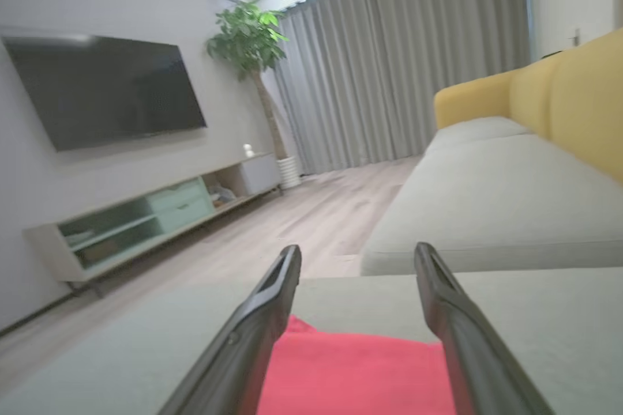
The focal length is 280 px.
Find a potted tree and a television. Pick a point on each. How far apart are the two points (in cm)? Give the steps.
Potted tree: pixel (247, 40), depth ≈ 269.2 cm
Television: pixel (106, 87), depth ≈ 182.5 cm
Gap in the image plane ≈ 107.8 cm
Depth gap = 269.2 - 182.5 = 86.7 cm
Distance = sqrt(gap in the image plane^2 + depth gap^2) = sqrt(107.8^2 + 86.7^2) = 138.3 cm
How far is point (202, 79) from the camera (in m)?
2.613
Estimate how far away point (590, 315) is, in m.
0.249
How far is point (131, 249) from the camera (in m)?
1.770
